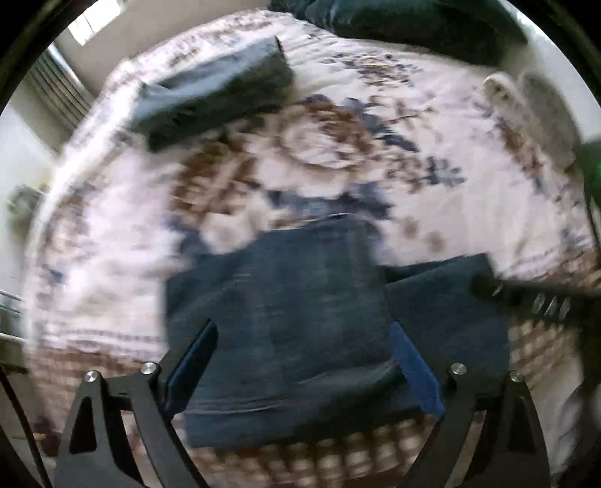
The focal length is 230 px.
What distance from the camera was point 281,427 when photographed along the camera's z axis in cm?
17.6

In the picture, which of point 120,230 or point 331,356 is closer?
point 331,356

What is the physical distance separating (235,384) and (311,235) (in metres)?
0.179

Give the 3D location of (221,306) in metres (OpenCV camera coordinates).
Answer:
(-0.084, 0.056, 0.225)

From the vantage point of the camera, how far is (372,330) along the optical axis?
20.8 cm

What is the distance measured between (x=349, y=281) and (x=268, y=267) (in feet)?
0.278

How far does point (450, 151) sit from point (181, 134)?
45.0 centimetres

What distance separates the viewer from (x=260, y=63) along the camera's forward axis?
267 mm

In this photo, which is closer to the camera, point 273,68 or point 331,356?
point 331,356

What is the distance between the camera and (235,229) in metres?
0.263

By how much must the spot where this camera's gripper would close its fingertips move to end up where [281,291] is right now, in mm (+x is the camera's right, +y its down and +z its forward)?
(-21, 4, 98)

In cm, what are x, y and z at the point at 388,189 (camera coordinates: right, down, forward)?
(10.7, -7.9, 26.6)

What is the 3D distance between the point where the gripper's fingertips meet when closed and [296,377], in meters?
0.108

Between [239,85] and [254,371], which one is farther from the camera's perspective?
[239,85]

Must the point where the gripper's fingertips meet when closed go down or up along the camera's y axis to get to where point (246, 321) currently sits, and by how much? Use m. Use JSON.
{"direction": "down", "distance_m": 0.035}

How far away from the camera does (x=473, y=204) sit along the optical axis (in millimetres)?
248

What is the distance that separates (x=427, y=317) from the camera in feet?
0.657

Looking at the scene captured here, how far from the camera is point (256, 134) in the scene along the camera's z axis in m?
0.319

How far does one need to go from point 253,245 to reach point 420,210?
204 mm

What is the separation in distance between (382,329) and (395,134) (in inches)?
10.94

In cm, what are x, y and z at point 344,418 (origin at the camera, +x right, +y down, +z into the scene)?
(4.0, 15.8, 17.5)

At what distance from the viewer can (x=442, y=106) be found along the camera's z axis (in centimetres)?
31.6

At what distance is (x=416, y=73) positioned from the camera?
0.367 meters

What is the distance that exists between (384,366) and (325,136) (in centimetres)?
30.4

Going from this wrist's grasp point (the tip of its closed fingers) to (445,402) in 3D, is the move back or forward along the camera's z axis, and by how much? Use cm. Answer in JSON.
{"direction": "back", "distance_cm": 7.8}
